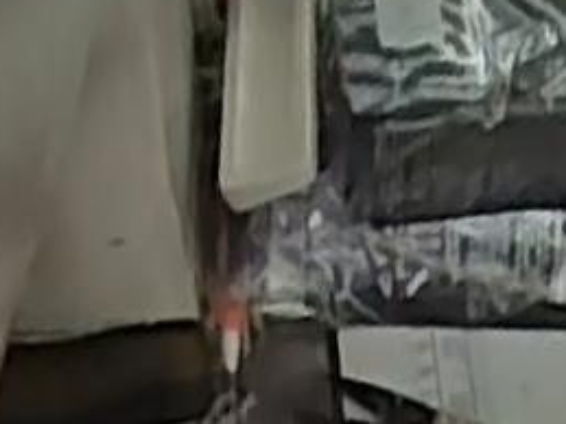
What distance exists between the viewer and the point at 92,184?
1.190 feet

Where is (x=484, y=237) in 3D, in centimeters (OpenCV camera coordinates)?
(5.5, 0.7, 47.5)

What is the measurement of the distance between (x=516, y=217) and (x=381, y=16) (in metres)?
0.07

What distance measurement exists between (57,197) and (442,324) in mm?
146

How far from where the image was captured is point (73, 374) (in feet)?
1.16

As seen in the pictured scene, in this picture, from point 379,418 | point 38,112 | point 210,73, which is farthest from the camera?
point 210,73

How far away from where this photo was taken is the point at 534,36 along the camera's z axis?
1.566 ft

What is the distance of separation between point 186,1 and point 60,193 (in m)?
0.16

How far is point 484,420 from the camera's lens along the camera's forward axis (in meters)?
0.44

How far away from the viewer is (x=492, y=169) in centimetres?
45.8

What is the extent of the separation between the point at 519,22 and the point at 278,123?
0.238ft

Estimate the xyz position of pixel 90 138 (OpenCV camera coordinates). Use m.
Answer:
(-0.038, -0.014, 0.351)

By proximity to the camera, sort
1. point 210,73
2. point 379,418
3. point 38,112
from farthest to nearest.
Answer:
1. point 210,73
2. point 379,418
3. point 38,112

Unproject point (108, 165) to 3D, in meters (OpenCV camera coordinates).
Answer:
(-0.036, -0.010, 0.366)

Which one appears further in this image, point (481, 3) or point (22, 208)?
point (481, 3)

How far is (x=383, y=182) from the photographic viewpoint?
1.495ft

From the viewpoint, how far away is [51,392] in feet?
1.15

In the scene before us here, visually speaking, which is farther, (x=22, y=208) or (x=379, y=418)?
(x=379, y=418)

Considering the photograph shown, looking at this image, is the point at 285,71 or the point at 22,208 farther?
the point at 285,71

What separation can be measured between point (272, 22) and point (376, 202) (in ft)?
0.19

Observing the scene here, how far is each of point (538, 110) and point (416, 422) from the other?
3.48 inches

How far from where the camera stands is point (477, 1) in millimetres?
491

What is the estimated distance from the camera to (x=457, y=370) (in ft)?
1.51
